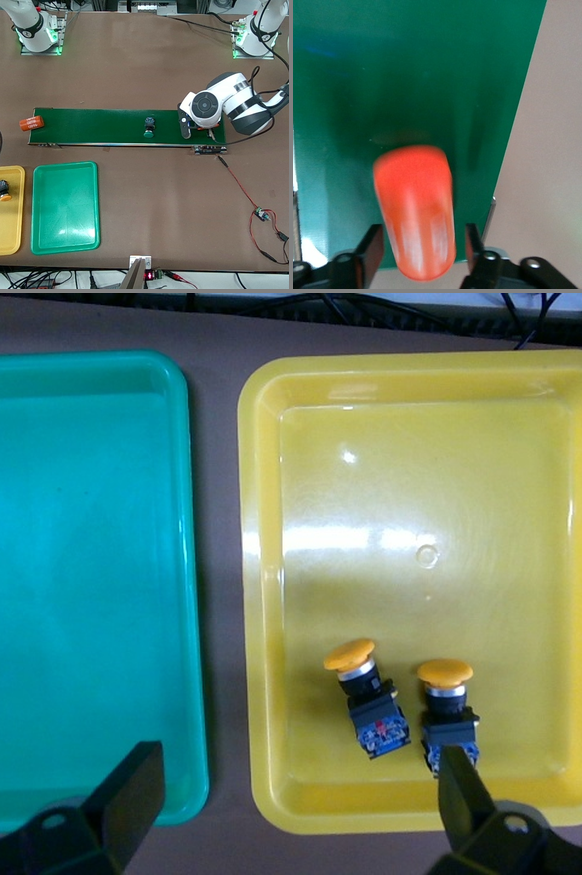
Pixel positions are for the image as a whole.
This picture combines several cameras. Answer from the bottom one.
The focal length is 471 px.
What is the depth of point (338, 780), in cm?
35.8
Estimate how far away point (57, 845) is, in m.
0.098
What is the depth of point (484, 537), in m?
0.347
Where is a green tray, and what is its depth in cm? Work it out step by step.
Location: (19, 779)
Edges: (62, 355), (77, 796)
Size in the image = sqrt((77 - 62)^2 + (796 - 355)^2) = 441 px
True size ≈ 32.0 cm
Distance from the camera = focal length * true size / size in the image = 471 * 32.0 / 441 = 34.2 cm
